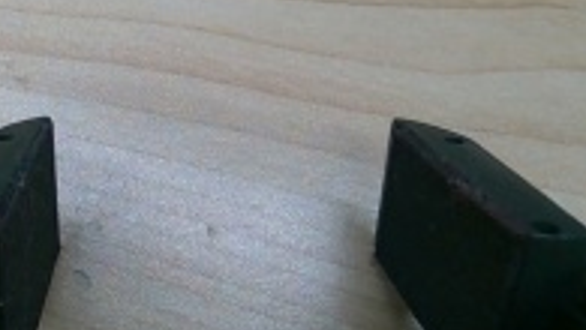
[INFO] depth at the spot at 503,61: 5 in
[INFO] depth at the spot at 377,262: 4 in
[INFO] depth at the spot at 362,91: 5 in
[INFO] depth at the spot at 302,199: 4 in
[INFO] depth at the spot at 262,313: 4 in
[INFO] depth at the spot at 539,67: 5 in
